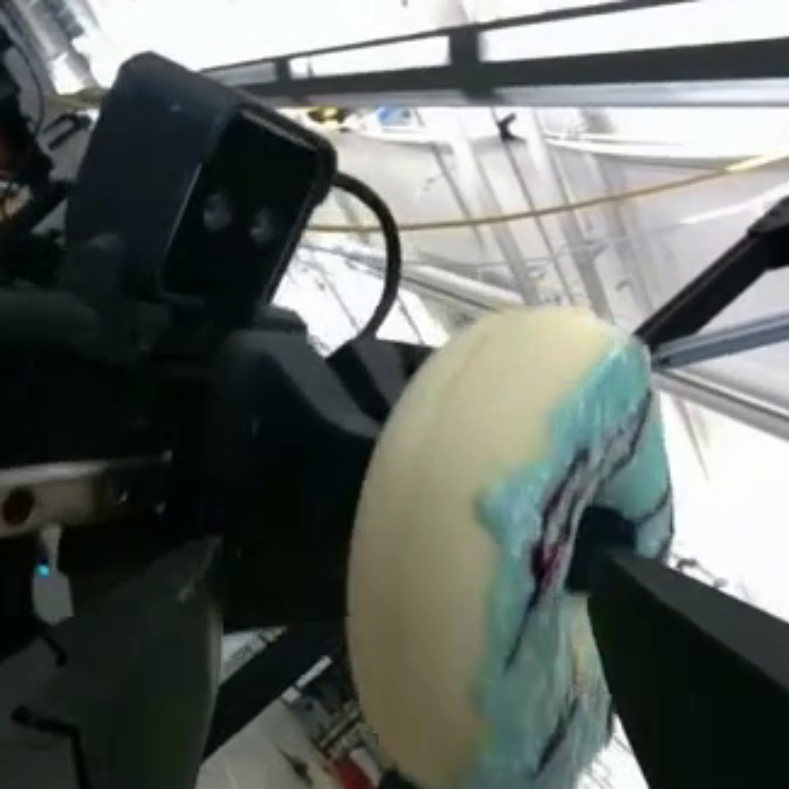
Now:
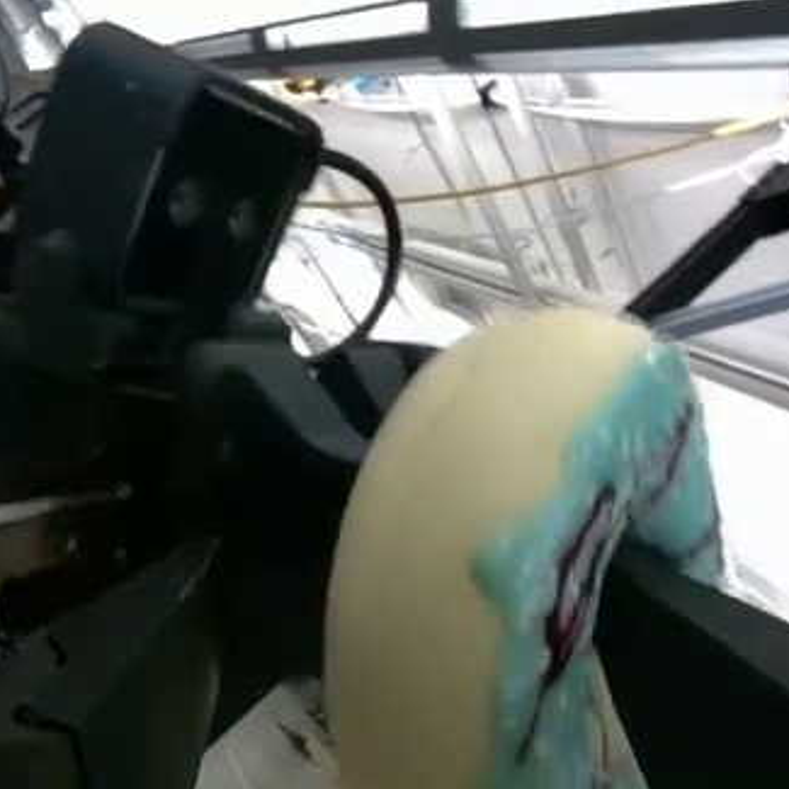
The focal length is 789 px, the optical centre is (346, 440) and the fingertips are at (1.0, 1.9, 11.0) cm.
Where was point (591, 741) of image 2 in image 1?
[563, 655]
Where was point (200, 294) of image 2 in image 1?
[227, 291]
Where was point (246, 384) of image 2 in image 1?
[274, 369]
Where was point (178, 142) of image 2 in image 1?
[213, 158]
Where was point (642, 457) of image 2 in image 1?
[610, 430]
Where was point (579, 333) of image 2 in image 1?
[562, 325]
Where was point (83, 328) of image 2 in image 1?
[134, 317]
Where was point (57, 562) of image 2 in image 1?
[107, 514]
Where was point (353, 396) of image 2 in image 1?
[362, 387]
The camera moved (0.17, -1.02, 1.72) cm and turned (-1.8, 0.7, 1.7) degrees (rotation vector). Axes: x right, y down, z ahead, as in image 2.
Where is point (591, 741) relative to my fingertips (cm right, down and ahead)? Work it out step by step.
In image 1: (563, 655)
Lens distortion: small
Corrected for the turn = (563, 655) rotated by (1.8, -0.7, -1.7) degrees = (557, 622)
Shift in y = 622 − 741 = -119 px
Pixels from centre = 622 − 440 = 182 px
Depth = (focal length × move down − pixels from centre × move ahead) / shift = (789 × (-1.02) − 182 × 1.72) / (-119) = (-804.78 − 313.04) / (-119) = -1117.82 / (-119) = 9.4 cm
Right of the camera = (x − centre x) × depth / focal length = (591 − 346) × 9.4 / 789 = 2.9 cm
Down from the camera = (y − centre y) × depth / focal length = (741 − 440) × 9.4 / 789 = 3.6 cm
From the fingertips = (right, down, depth) − fingertips = (2.9, 3.6, 9.4) − (1.0, 1.9, 11.0) = (1.9, 1.7, -1.6) cm
Would the fingertips close on that exact spot? maybe
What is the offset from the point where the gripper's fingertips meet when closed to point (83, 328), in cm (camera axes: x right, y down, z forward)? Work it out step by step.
In image 1: (134, 317)
Lens distortion: small
Corrected for the turn = (134, 317) rotated by (1.8, -0.7, -1.7) degrees = (119, 298)
Shift in x = 119 − 83 = 36 px
Pixels from centre = 119 − 346 = -227 px
Depth = (focal length × move right − pixels from centre × move ahead) / shift = (789 × 0.17 − (-227) × 1.72) / 36 = (134.13 − (-390.44)) / 36 = 524.57 / 36 = 14.6 cm
Right of the camera = (x − centre x) × depth / focal length = (83 − 346) × 14.6 / 789 = -4.9 cm
Down from the camera = (y − centre y) × depth / focal length = (328 − 440) × 14.6 / 789 = -2.1 cm
From the fingertips = (right, down, depth) − fingertips = (-4.9, -2.1, 14.6) − (1.0, 1.9, 11.0) = (-5.9, -4.0, 3.6) cm
Would the fingertips close on that exact spot? no
